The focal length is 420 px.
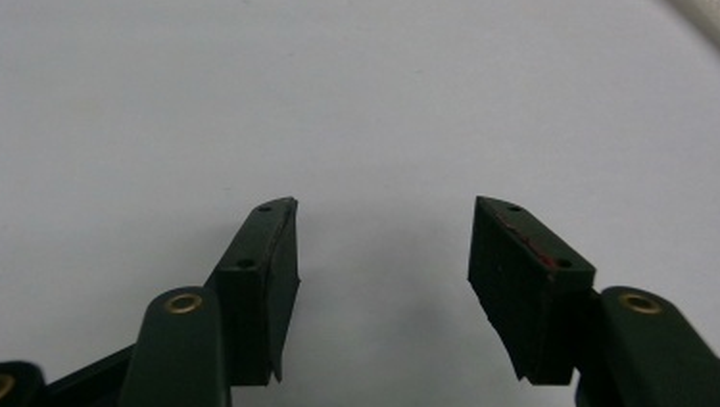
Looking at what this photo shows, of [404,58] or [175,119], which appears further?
[404,58]

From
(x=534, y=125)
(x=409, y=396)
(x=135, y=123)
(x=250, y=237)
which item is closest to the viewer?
(x=250, y=237)

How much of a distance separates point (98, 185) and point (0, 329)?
0.04m

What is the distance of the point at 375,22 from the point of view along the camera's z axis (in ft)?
0.59

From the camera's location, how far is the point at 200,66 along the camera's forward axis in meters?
0.15

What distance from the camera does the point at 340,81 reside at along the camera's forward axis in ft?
0.52

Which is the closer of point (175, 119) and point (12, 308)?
point (12, 308)

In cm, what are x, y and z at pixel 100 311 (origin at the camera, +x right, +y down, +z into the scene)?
(-6.4, 2.7, 10.0)

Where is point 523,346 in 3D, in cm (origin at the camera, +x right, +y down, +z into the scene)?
(3.0, 2.6, 7.7)

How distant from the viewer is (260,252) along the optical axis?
73 millimetres

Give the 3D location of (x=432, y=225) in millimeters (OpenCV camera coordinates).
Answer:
(22, 7, 129)

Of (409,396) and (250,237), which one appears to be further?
(409,396)

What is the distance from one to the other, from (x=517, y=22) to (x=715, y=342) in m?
0.15

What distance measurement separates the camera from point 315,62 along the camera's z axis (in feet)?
0.53

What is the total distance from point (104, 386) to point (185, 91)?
108 mm

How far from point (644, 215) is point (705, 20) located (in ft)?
0.51

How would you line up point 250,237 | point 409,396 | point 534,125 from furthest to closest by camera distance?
point 534,125, point 409,396, point 250,237

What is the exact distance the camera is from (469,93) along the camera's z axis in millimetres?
166

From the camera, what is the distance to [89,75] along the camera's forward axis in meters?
0.14

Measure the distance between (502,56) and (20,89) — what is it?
18.1cm

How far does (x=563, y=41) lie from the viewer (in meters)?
0.20

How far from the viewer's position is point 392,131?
14.8 cm
